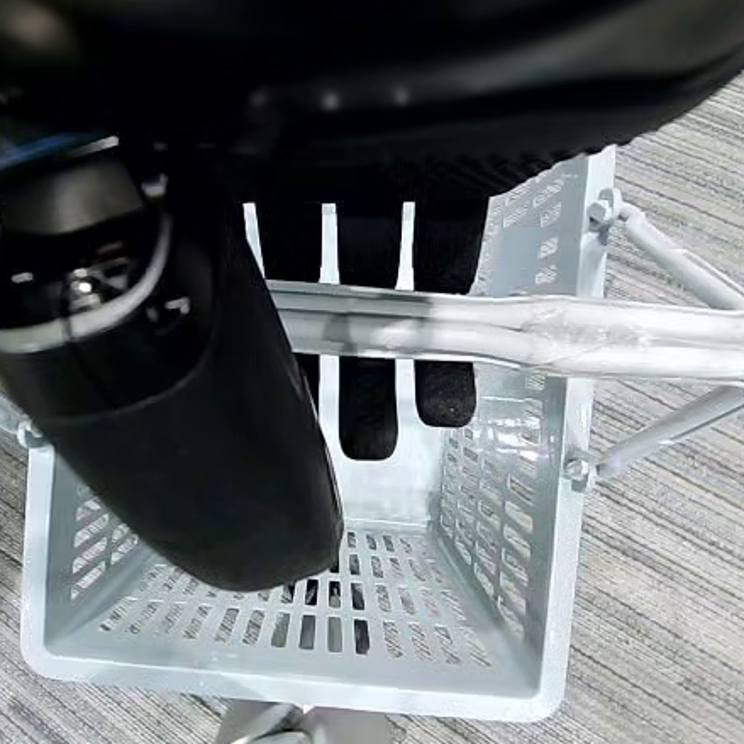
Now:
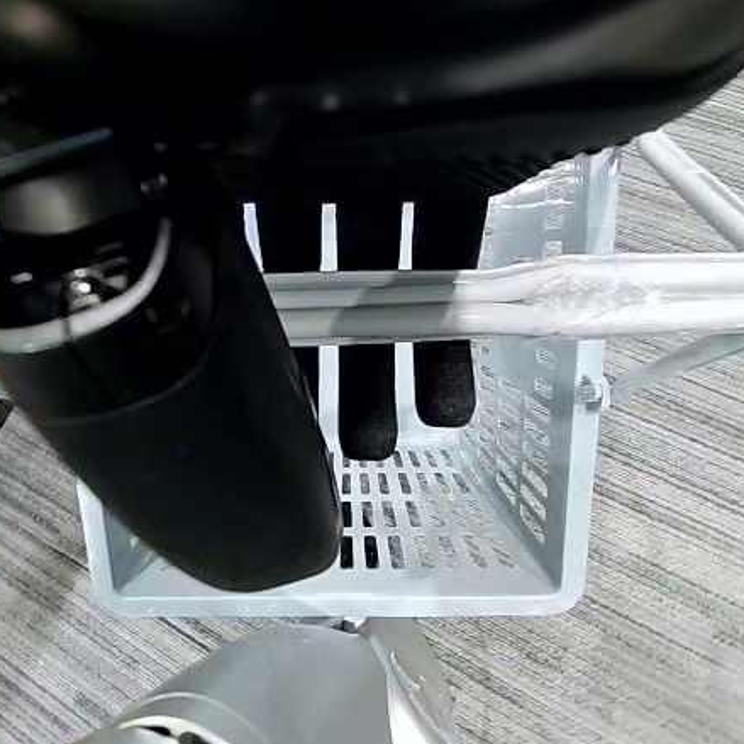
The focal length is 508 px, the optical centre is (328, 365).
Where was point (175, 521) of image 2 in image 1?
on the gripper
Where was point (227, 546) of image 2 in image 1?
on the gripper
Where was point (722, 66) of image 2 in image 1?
on the gripper
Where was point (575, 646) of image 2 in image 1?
hidden
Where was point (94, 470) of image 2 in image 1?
on the gripper
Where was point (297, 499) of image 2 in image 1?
on the gripper
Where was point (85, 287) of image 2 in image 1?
on the gripper
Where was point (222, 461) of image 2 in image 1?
on the gripper
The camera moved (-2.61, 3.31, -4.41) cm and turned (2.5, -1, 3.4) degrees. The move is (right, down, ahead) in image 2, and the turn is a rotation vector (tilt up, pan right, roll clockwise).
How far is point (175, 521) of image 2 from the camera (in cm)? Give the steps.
In image 1: it moves with the camera, so can't triangulate
Estimated depth ≈ 6.7 cm
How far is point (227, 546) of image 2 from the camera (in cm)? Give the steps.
In image 1: it moves with the camera, so can't triangulate
Estimated depth ≈ 7.3 cm
